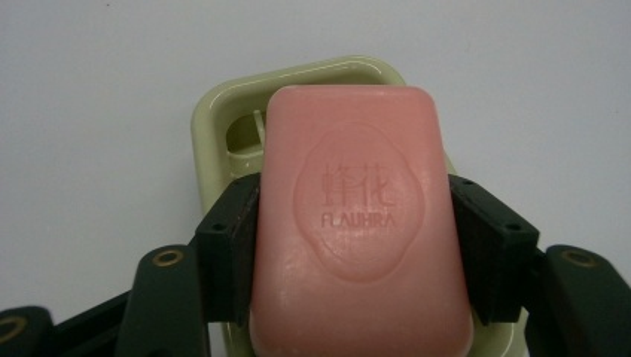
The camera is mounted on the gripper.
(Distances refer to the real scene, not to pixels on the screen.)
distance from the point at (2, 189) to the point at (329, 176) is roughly 155 mm
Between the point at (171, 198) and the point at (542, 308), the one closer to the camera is the point at (542, 308).
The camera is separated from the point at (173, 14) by 192 mm.
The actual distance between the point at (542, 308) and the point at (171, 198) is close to 134 mm.
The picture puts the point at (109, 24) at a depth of 187 mm.
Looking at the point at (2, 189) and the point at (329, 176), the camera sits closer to the point at (329, 176).
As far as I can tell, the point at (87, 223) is 135 mm from the camera.
